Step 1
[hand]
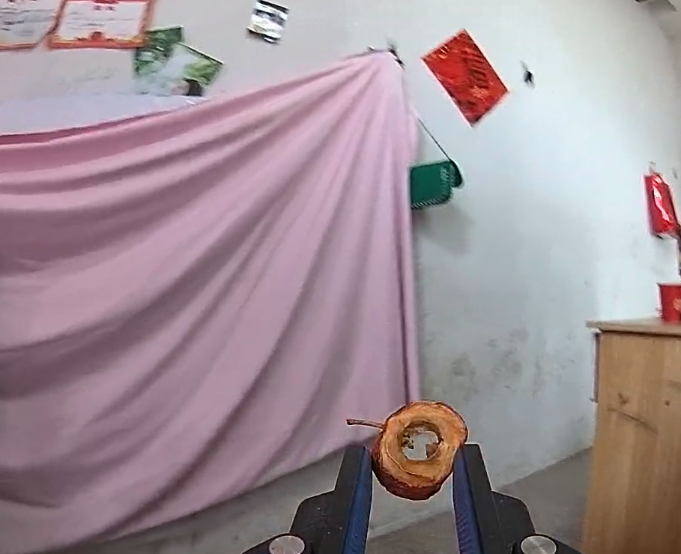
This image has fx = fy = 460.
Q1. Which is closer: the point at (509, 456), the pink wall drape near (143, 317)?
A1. the pink wall drape near (143, 317)

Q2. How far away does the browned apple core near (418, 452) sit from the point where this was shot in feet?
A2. 0.4 ft

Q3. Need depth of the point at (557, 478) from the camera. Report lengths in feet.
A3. 5.1 ft

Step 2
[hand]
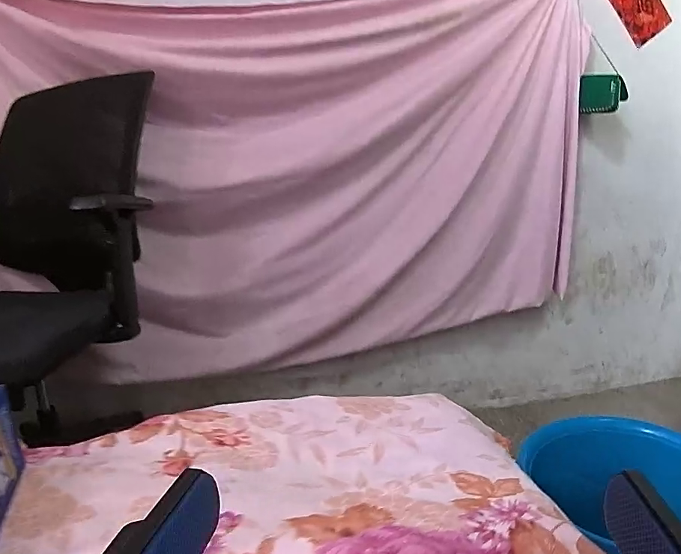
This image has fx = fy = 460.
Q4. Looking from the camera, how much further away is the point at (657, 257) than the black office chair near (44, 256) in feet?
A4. 1.9 ft

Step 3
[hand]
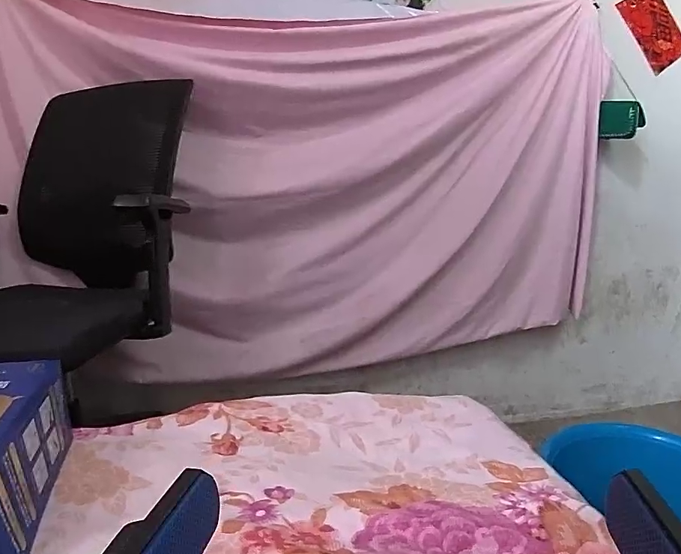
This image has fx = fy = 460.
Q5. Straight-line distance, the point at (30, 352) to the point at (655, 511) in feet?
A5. 2.4 ft

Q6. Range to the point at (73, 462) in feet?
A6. 1.0 ft

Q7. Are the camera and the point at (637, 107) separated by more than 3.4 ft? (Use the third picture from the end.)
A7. yes

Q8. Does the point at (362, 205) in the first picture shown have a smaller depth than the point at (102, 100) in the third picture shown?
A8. no

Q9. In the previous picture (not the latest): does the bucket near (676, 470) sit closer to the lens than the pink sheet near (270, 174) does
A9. yes

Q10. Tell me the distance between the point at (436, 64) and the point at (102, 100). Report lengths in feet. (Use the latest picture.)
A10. 2.8 ft

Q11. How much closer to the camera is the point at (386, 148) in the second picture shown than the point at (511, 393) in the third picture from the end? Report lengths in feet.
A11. 1.4 ft

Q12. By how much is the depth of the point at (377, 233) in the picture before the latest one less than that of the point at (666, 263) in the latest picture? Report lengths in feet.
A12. 0.9 ft

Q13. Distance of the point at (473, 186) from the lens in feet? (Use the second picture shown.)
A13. 3.9 ft

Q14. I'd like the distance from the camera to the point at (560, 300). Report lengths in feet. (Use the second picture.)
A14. 4.7 ft

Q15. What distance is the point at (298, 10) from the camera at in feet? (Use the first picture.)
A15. 4.1 ft

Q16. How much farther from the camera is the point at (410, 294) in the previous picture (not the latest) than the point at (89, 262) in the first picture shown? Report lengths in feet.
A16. 0.9 ft

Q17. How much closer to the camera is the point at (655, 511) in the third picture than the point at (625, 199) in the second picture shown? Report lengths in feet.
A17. 4.4 ft

